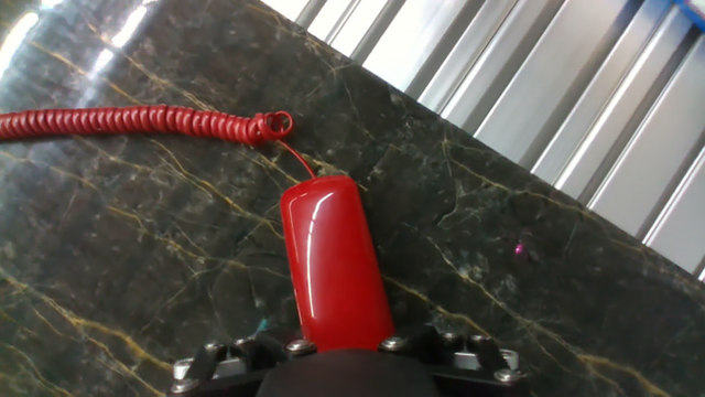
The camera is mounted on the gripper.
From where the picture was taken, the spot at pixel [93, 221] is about 30 cm away.
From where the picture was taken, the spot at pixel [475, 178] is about 30 cm away.
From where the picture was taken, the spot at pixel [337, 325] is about 26 cm away.
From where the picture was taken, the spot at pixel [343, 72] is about 30 cm away.
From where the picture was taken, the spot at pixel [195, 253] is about 30 cm away.
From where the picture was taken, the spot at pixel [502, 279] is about 29 cm away.
